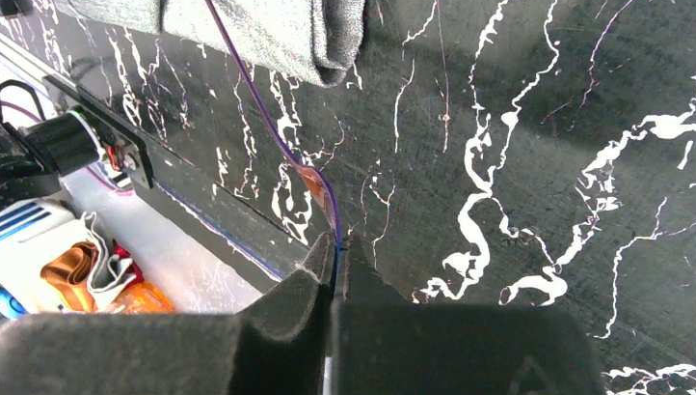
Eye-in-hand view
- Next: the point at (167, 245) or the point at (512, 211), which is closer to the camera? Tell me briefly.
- Closer: the point at (512, 211)
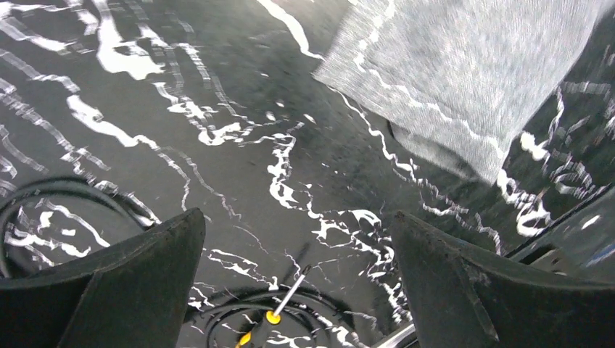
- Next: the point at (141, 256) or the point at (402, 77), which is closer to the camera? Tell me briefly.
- Closer: the point at (141, 256)
